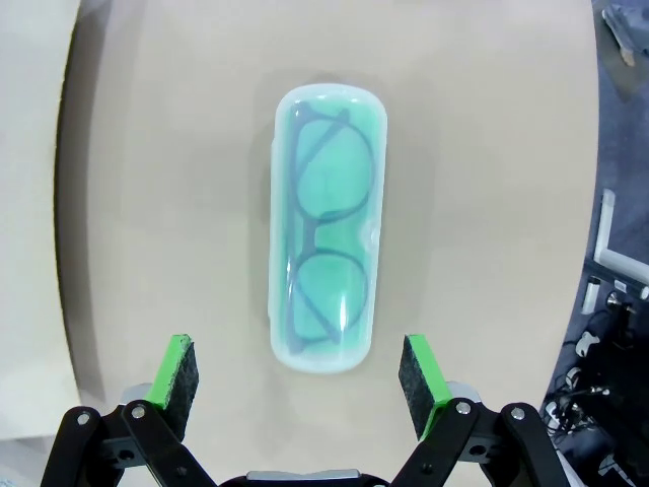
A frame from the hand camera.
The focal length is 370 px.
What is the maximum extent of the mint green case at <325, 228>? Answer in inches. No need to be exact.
7
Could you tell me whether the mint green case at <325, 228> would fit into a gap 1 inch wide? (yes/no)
No
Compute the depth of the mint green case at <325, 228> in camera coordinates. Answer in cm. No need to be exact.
20
